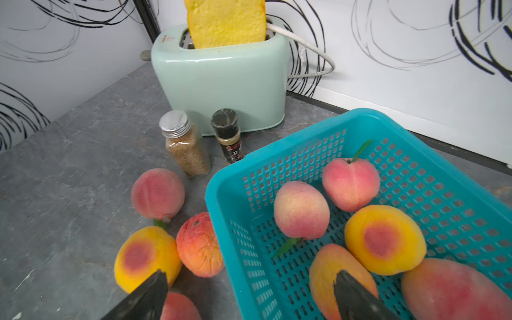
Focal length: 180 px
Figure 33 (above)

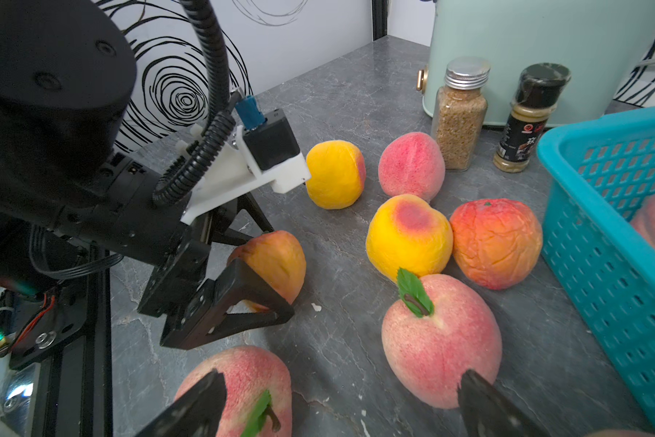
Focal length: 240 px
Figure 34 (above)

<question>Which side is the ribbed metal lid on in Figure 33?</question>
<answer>Left.</answer>
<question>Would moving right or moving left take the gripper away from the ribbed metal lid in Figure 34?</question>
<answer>Left.</answer>
